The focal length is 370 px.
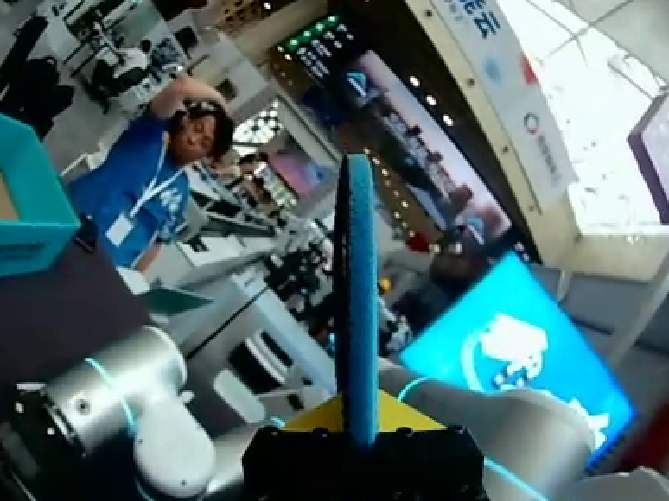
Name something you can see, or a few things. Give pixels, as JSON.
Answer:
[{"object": "insole", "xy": [360, 263]}]

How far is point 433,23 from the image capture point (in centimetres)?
585.8

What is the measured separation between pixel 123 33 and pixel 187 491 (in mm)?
6587

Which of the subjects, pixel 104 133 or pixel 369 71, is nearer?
pixel 104 133

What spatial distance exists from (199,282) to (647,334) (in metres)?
3.569

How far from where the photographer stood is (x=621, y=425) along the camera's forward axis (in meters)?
1.109

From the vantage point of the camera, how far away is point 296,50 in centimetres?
740.0

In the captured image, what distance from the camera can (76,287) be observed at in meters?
0.672

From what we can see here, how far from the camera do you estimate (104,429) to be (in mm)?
302

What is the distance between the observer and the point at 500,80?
6.202 meters

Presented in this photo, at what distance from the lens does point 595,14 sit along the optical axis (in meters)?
4.211

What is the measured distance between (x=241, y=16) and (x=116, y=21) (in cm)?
401.1

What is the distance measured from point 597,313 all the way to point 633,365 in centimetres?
74.9

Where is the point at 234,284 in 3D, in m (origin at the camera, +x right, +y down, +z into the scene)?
(-0.513, 0.171, 1.816)

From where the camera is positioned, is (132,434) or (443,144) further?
(443,144)

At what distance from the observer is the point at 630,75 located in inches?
165.22

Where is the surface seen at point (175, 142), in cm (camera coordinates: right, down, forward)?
(-64.5, -43.0, 133.1)

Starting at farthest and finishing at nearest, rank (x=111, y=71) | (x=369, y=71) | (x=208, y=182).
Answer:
(x=369, y=71) → (x=111, y=71) → (x=208, y=182)
